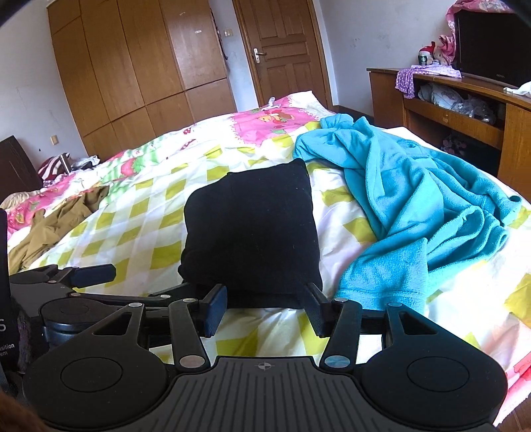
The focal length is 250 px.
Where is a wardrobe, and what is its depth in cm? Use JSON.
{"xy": [142, 71], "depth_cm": 172.9}
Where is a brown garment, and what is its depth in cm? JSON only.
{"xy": [58, 228], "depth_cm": 54.1}
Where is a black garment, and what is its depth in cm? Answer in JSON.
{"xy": [251, 240], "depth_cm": 27.2}
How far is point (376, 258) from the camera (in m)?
0.233
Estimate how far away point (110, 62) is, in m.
1.586
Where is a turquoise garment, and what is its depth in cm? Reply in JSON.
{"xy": [437, 216], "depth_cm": 25.2}
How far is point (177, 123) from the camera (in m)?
2.102
